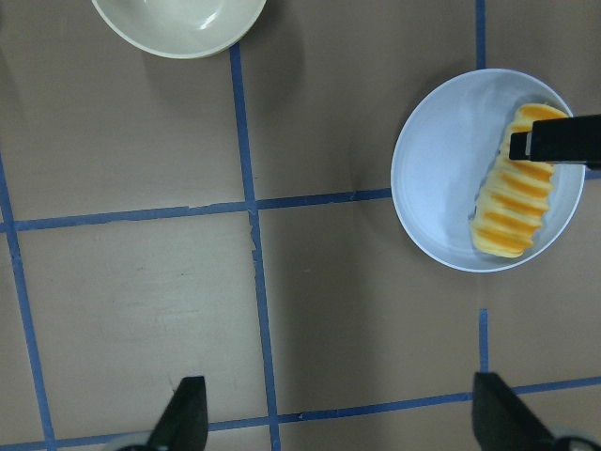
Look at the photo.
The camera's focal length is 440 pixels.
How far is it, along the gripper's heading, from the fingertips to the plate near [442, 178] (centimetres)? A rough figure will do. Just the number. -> 30
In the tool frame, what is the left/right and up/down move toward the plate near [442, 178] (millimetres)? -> 130 right, 74 up
